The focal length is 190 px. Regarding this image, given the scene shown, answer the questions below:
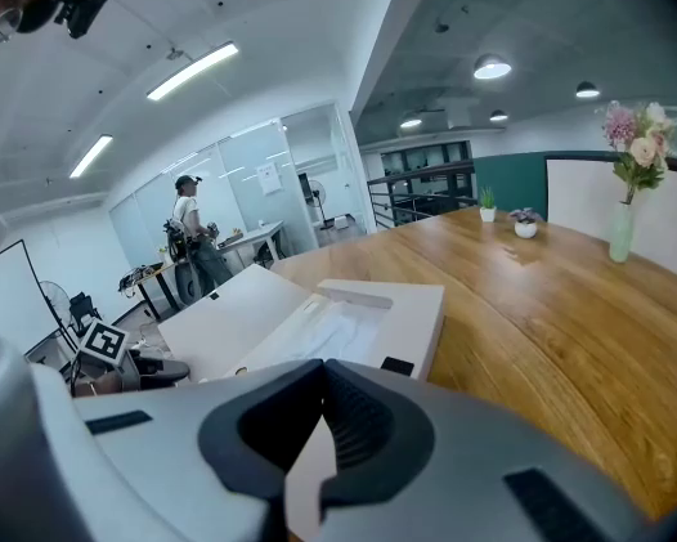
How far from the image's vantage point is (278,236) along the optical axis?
275.8 centimetres

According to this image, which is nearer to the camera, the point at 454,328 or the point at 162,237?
the point at 454,328

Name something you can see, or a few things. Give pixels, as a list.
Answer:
- folder (343,319)

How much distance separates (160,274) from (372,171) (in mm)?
5543

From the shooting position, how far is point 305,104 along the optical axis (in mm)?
2446

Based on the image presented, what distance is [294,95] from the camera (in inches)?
93.19

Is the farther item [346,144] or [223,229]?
[223,229]

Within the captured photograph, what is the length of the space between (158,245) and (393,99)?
6.386 m

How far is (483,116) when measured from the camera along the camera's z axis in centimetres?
365.8

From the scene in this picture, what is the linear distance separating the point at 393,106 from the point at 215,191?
15.029ft

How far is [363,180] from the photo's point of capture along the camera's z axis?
2.982 m

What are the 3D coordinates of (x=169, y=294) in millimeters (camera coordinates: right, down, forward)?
(-2811, 411, 2588)

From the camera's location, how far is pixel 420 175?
1.513 metres

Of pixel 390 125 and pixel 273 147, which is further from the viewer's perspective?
pixel 390 125

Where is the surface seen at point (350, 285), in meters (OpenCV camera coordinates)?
(0.022, 0.026, 0.353)

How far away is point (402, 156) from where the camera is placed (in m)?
5.082

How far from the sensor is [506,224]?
54.1 centimetres

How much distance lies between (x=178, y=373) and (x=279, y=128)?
3.450 meters
